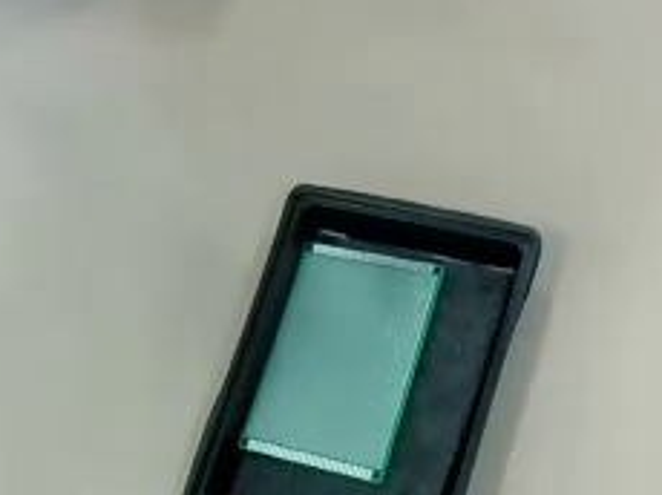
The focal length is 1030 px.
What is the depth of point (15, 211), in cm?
63.8
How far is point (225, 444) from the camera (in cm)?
52.4
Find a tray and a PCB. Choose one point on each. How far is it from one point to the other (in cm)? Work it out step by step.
Tray: pixel (464, 450), depth: about 48.9 cm
PCB: pixel (341, 364), depth: about 53.1 cm
Offset across the image: about 7.0 cm
Depth offset = 53.1 - 48.9 = 4.2 cm
Total distance = sqrt(offset across the image^2 + depth offset^2) = sqrt(7.0^2 + 4.2^2) = 8.2 cm
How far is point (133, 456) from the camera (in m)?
0.56
